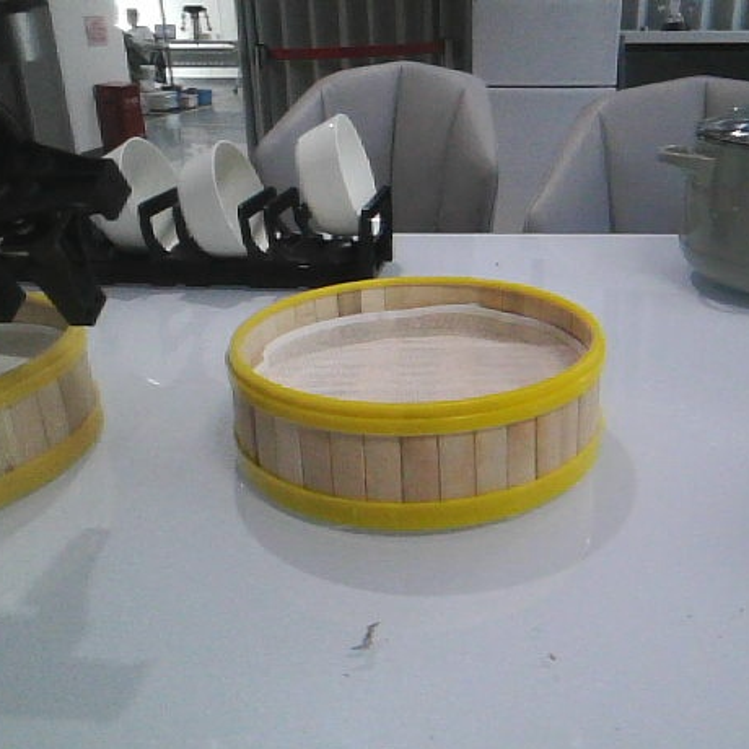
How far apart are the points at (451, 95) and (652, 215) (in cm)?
61.9
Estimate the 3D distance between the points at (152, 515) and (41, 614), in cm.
8.2
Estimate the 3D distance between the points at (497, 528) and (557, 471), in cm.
4.4
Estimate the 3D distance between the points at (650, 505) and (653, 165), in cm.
76.5
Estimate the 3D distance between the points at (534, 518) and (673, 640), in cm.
10.3
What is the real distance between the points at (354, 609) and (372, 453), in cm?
7.4
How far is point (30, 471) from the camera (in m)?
0.428
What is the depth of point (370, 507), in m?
0.395
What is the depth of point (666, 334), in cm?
66.0
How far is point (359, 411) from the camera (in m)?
0.382
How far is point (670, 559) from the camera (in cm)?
38.6
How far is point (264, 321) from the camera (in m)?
0.511
